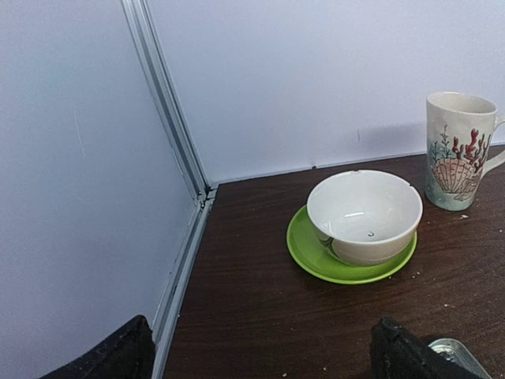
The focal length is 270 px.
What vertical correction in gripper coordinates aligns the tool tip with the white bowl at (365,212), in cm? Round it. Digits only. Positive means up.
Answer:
-5
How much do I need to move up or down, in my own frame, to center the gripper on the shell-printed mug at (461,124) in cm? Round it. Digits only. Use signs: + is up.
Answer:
7
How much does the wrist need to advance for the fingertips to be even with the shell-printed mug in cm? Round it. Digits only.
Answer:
17
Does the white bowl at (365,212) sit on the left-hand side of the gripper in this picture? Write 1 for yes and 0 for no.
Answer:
0
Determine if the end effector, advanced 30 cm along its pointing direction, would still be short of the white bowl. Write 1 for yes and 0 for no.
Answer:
0
